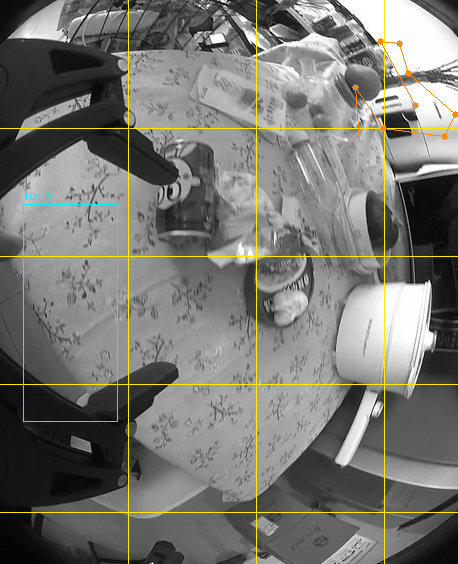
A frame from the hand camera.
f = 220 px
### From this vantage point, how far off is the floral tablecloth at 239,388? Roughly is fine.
24 cm

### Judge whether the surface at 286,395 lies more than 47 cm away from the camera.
No

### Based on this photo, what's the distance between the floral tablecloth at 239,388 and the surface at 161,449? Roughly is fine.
13 cm

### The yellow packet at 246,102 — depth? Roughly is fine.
25 cm

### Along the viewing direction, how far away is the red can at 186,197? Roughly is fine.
16 cm

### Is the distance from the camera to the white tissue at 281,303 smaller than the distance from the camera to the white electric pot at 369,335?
Yes

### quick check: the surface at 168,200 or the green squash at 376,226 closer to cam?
The surface at 168,200

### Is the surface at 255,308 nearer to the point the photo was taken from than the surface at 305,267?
Yes

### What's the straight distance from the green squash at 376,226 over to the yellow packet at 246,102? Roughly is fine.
29 cm

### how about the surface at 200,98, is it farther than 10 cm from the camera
Yes

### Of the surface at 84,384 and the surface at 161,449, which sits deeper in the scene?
The surface at 161,449

